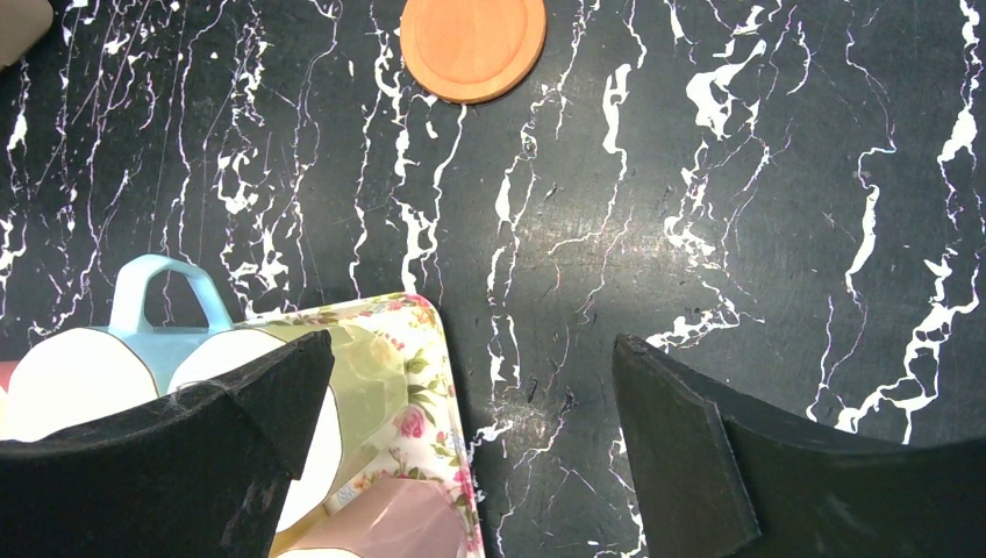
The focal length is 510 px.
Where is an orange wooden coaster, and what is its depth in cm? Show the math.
Pixel: (470, 40)
Edges: (402, 51), (540, 51)
Size in pixels = 540 - 402 = 138 px
Actual size ≈ 8.5 cm
Depth = focal length · actual size / size in pixels = 510 · 8.5 / 138 = 31.4 cm
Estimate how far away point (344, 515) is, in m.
0.23
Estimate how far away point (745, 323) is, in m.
0.28
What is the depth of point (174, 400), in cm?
9.2
